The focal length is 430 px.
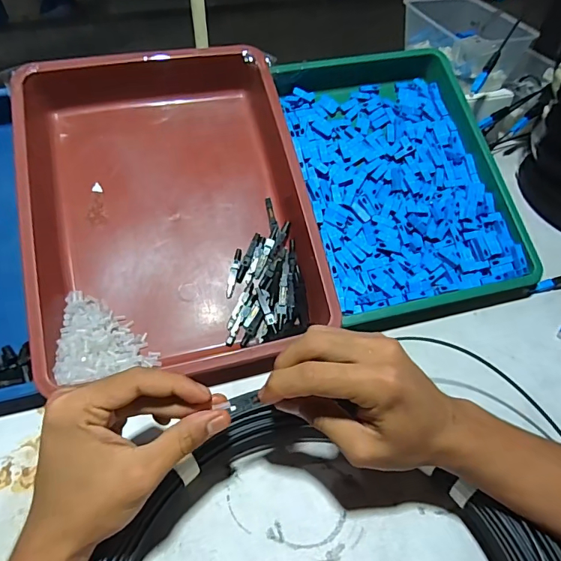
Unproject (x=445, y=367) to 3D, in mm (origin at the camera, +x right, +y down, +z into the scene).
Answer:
(158, 83, 411)

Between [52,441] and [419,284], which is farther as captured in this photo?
[419,284]

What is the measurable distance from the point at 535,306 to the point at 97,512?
446 mm

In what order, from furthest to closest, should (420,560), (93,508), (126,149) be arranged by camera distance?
1. (126,149)
2. (420,560)
3. (93,508)

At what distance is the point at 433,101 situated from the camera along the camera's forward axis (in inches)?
21.10

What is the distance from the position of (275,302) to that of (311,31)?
7.369 feet

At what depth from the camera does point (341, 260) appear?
0.450 metres

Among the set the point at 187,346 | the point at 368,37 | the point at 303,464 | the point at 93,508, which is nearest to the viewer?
the point at 93,508

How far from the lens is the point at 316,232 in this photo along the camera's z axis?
423 mm

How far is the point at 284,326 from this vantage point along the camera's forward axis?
426 millimetres

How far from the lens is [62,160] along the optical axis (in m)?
0.464

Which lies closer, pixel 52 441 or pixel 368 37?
pixel 52 441

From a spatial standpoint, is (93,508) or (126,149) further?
(126,149)

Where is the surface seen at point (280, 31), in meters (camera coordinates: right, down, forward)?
(-0.002, -1.278, 2.230)

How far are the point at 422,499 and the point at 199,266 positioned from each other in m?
0.292

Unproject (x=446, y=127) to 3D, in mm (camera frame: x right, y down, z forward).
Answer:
(200, -183, 520)

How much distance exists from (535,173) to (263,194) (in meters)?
0.354

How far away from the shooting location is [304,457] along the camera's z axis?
348mm

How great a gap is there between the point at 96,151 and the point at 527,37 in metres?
0.552

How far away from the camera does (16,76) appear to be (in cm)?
43.7

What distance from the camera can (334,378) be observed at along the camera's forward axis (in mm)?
242

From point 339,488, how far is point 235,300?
0.654 feet

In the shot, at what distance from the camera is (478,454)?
0.859ft
